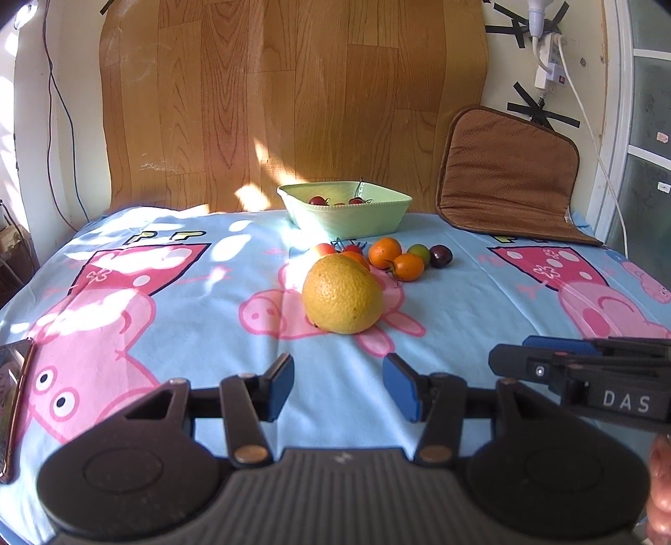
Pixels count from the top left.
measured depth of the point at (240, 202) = 57.1 centimetres
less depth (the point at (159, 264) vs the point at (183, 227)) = the point at (159, 264)
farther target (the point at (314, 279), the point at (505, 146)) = the point at (505, 146)
